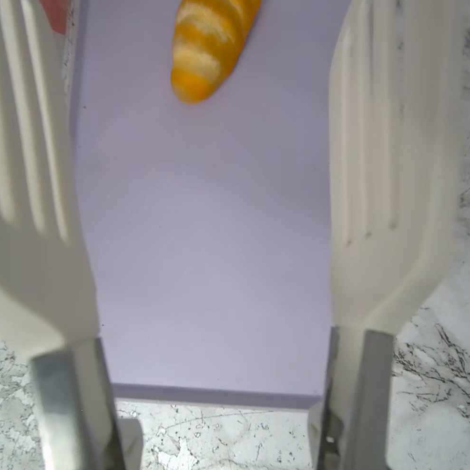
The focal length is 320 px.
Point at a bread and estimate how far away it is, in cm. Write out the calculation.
Position in the image: (217, 11)
Edge pixels: (175, 22), (242, 49)
Apparent size = sqrt((242 - 175)^2 + (49 - 22)^2) = 72 px
Physical size ≈ 5.8 cm
Depth = focal length * physical size / apparent size = 320 * 5.8 / 72 = 25.8 cm
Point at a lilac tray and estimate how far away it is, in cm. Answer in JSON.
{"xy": [201, 184], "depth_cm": 28.6}
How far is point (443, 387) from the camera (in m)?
0.267
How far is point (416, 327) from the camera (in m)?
0.272
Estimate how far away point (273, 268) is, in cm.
27.7
